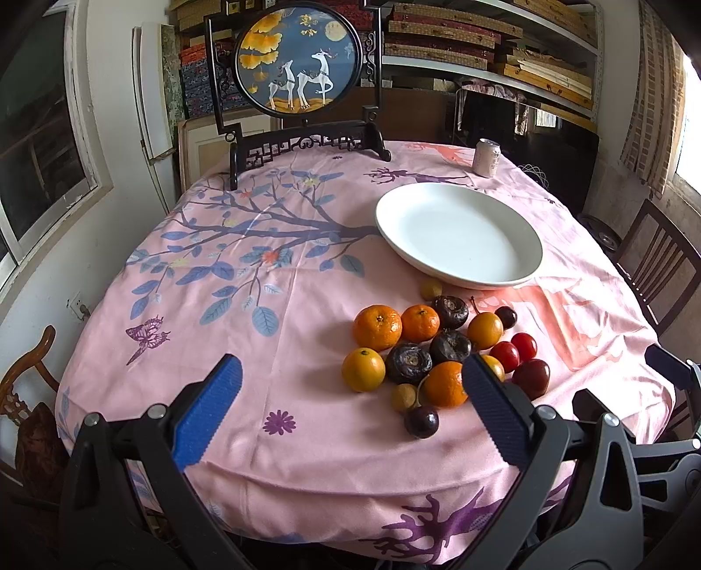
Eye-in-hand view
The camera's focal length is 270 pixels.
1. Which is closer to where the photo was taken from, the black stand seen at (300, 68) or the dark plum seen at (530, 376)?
the dark plum
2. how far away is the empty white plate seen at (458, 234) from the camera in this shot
37.7 cm
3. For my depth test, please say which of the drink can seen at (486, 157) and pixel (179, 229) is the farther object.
the drink can seen at (486, 157)
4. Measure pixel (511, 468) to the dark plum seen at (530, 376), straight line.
8.3 cm
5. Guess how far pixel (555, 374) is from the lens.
21.2 cm
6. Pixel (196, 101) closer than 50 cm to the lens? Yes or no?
no
